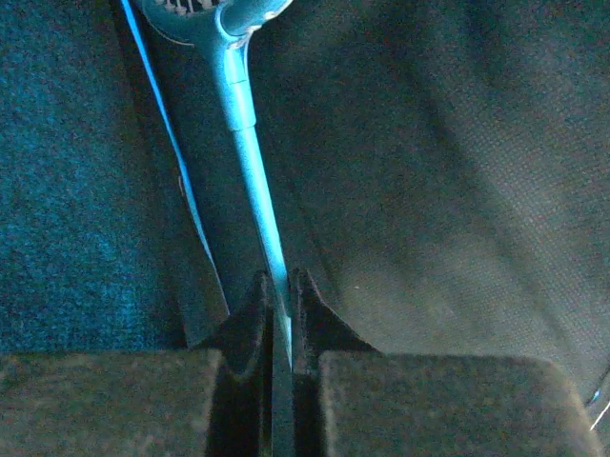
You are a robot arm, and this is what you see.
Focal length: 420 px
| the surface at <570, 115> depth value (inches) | 6.0 |
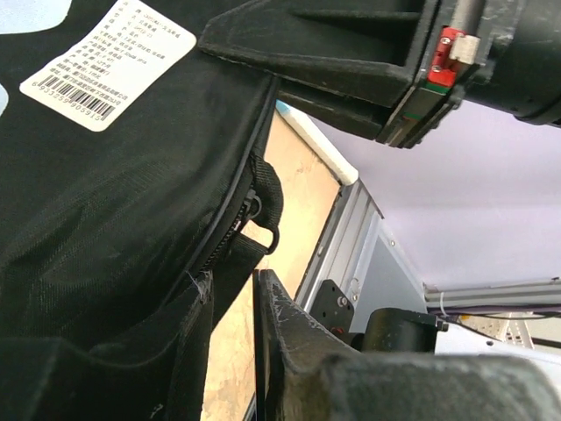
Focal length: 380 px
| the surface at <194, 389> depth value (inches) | 3.4 |
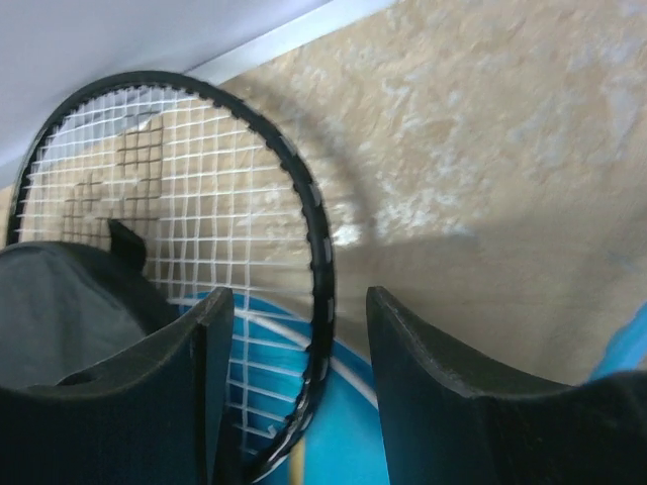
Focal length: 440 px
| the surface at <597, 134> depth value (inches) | 4.7 |
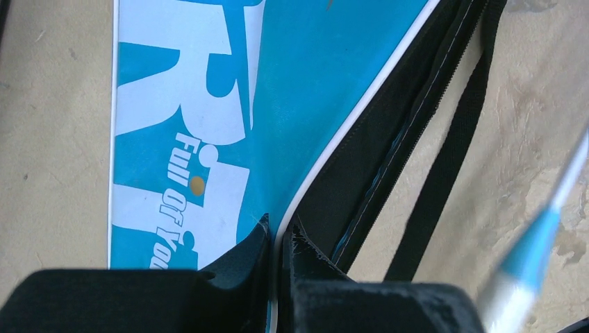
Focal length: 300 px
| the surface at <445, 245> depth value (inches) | 8.8 |
